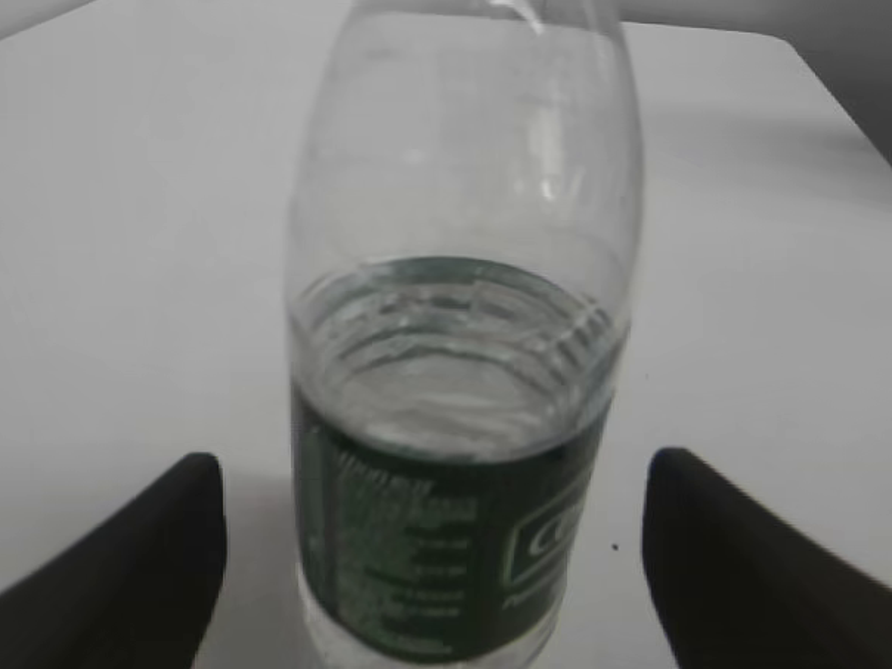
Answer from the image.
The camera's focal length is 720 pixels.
What's the along-axis gap between the gripper tips and the bottle in inches? Round it. Tell me briefly.
Approximately 9 in.

Test item: indicate whether the bottle is located left or right of the gripper. Tell me briefly.
Right, I think.

